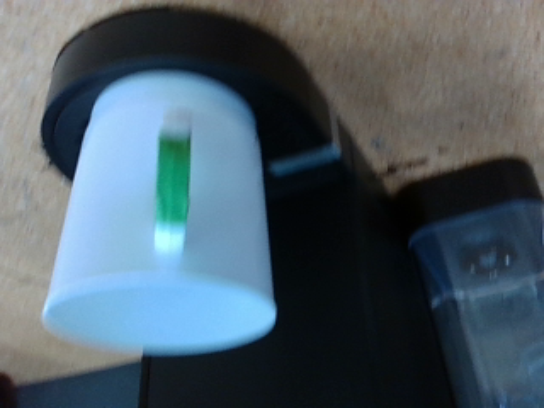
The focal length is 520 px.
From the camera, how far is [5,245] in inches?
14.00

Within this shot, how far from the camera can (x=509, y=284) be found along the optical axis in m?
0.278

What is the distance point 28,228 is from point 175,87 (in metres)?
0.210

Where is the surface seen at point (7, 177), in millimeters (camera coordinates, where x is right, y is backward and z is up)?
(-149, -286, 14)

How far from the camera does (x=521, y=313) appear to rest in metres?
0.269

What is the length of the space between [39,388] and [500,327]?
2.051ft

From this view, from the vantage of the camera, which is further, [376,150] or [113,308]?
[376,150]

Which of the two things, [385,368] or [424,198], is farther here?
[424,198]

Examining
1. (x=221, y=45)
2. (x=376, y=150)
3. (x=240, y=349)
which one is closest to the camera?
(x=221, y=45)

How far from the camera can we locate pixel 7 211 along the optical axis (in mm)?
317

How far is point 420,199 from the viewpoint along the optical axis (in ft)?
0.984

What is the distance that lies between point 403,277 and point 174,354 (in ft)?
0.392

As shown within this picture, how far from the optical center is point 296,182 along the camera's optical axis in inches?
9.80

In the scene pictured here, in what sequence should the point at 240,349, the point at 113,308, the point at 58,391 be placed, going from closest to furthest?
the point at 113,308 → the point at 240,349 → the point at 58,391

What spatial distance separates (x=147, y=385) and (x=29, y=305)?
268 mm

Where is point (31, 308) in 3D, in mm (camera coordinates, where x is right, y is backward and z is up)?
(-219, -460, -93)

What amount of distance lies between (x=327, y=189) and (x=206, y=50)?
95mm

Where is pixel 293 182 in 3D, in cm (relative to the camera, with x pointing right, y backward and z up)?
(0.6, -24.9, 1.0)

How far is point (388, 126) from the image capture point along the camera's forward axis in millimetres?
262

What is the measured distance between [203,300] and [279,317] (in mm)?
82

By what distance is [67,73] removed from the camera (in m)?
0.192

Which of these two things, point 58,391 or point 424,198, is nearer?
point 424,198

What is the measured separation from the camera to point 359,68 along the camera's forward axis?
22.6 cm
